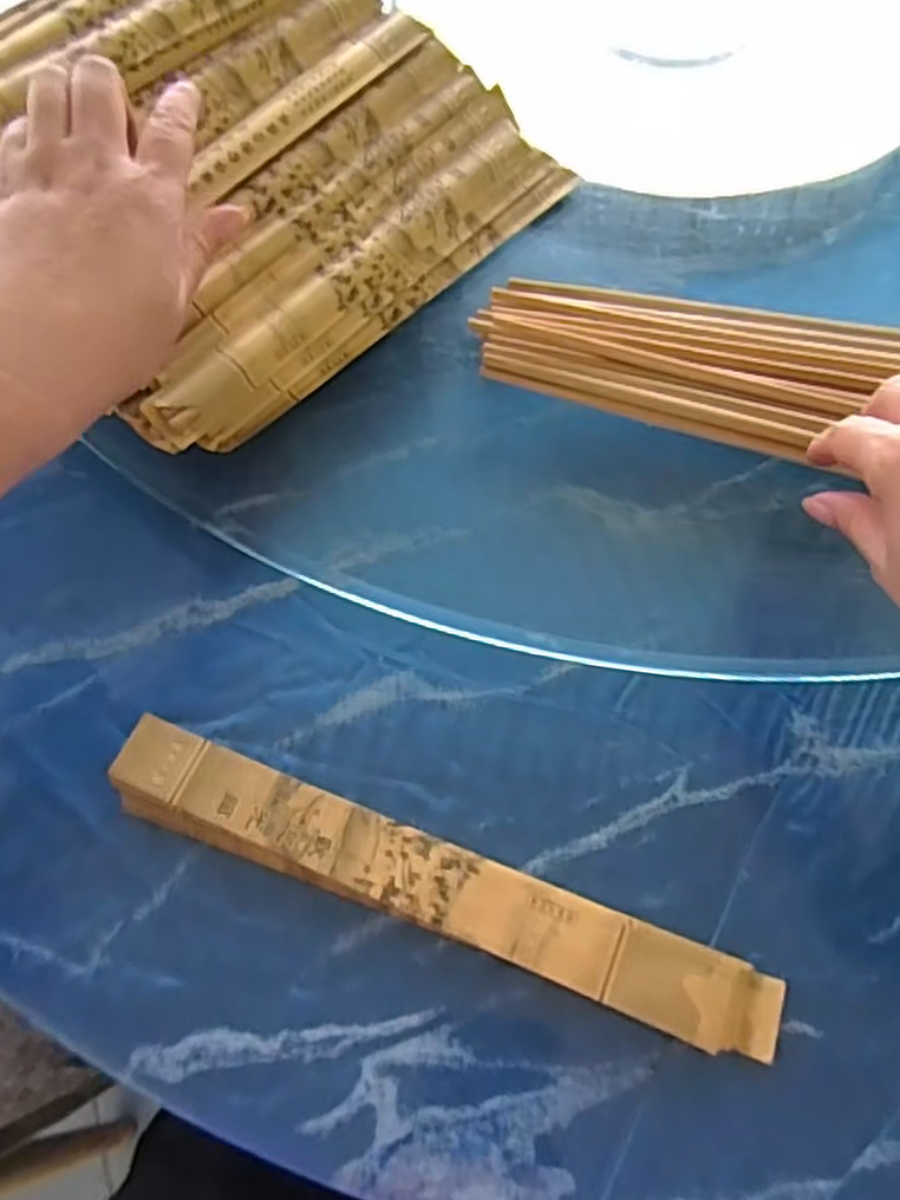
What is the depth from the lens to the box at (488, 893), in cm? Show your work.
Opposite edges: (115, 755), (780, 1030)
Physical span across the line of sight ≈ 29.5 cm
Apparent span = √((780 - 115)² + (1030 - 755)²) = 720 px
Focal length ≈ 860 px
Depth = focal length · physical span / apparent span = 860 · 29.5 / 720 = 35.2 cm
